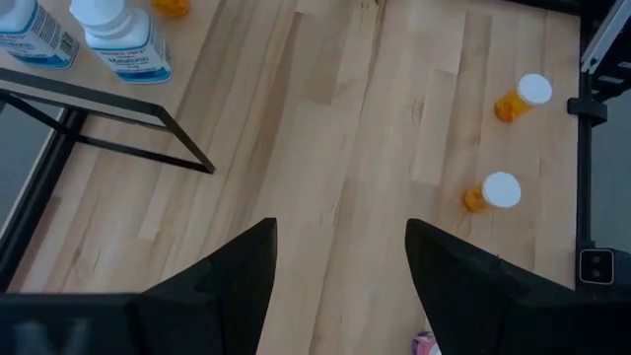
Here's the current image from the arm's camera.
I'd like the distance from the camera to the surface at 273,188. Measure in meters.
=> approximately 0.447 m
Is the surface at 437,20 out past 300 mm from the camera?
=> yes
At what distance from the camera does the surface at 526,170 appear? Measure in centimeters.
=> approximately 47.3 cm
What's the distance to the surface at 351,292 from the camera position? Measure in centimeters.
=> approximately 41.8 cm
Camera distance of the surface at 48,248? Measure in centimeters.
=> approximately 41.2 cm
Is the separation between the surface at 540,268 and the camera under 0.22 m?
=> no
